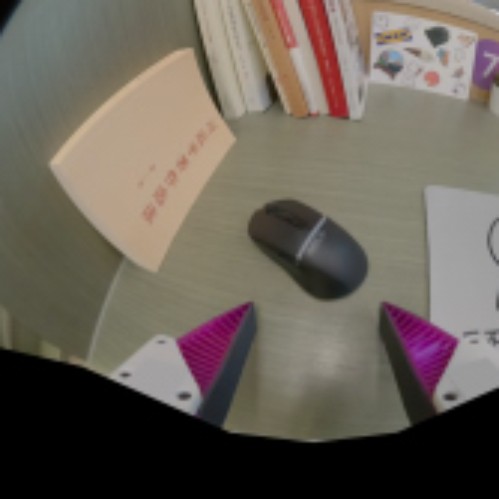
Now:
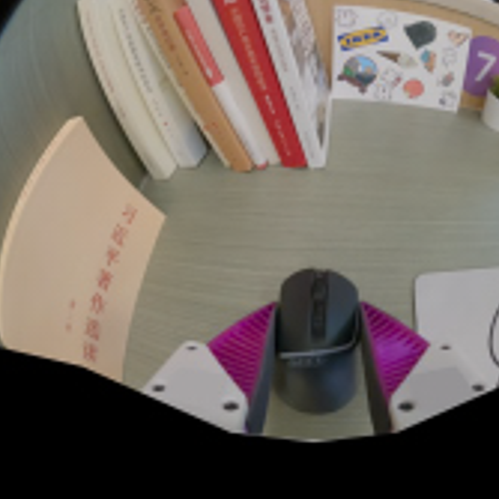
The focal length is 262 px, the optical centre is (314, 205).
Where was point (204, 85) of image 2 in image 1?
[283, 47]
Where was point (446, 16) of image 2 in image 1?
[458, 23]
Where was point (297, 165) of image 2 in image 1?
[341, 115]
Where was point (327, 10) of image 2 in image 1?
[367, 14]
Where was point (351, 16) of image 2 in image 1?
[385, 20]
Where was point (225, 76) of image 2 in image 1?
[299, 43]
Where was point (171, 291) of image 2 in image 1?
[236, 182]
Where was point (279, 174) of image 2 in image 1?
[327, 122]
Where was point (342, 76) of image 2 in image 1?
[377, 64]
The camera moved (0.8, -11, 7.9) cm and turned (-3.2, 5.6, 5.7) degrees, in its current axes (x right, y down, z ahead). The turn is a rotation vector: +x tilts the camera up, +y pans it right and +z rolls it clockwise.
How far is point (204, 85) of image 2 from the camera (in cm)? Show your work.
Match in image 1: (283, 47)
Lens distortion: too large to triangulate
Estimated depth ≈ 19.9 cm
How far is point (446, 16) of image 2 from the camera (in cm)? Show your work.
Match in image 1: (458, 23)
Lens distortion: too large to triangulate
Estimated depth ≈ 26.0 cm
